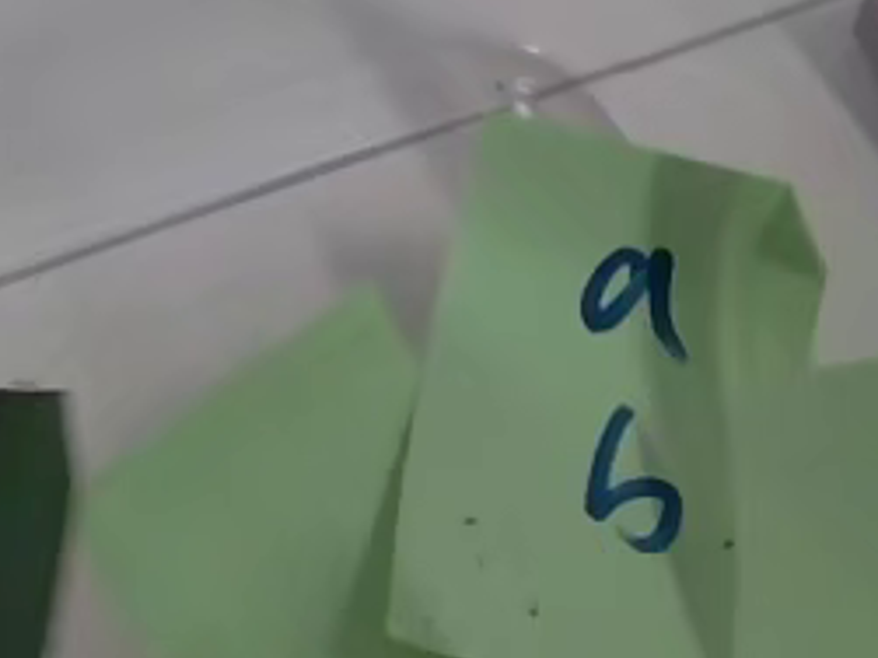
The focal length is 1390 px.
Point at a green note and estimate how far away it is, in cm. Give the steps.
Position in the image: (631, 285)
Opposite edges: (425, 374), (728, 447)
Size in the image = √((728 − 425)² + (447 − 374)²) = 312 px
Real size ≈ 4.1 cm
Depth = focal length × real size / size in the image = 1390 × 4.1 / 312 = 18.3 cm
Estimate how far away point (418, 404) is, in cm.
18.4
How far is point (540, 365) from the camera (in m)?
0.19
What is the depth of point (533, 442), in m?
0.18
